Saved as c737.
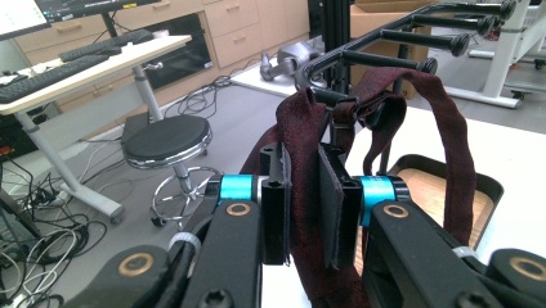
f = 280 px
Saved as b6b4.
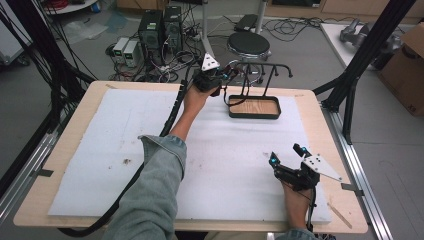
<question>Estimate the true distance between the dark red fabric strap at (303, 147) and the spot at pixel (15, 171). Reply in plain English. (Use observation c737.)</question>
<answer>Around 2.41 meters, point to point.</answer>
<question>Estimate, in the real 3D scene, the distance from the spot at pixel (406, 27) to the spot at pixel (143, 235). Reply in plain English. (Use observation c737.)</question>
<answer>About 1.27 meters, straight-line.</answer>
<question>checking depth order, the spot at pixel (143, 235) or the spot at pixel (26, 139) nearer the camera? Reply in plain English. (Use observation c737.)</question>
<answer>Should be the spot at pixel (143, 235).</answer>
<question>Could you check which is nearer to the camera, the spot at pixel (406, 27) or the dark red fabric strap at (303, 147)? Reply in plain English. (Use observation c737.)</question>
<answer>The dark red fabric strap at (303, 147) is closer.</answer>
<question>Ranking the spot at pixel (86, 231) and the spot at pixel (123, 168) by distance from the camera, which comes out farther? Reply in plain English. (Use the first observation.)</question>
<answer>The farther one is the spot at pixel (123, 168).</answer>
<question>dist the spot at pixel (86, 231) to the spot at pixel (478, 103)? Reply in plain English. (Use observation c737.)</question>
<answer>The distance is about 2.19 meters.</answer>
